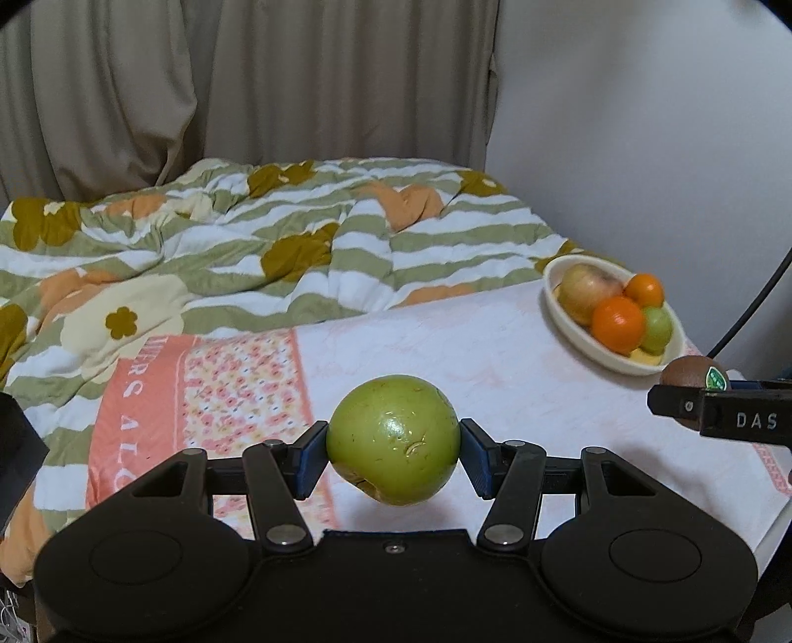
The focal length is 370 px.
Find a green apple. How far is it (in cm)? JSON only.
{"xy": [393, 440], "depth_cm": 12.2}
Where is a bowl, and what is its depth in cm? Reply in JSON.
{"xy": [558, 307], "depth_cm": 35.3}
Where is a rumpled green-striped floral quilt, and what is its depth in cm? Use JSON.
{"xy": [297, 236], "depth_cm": 77.4}
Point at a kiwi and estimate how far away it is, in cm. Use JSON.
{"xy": [688, 371], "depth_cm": 16.9}
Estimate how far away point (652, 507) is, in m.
0.06
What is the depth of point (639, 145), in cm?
70.4
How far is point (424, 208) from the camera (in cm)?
91.8
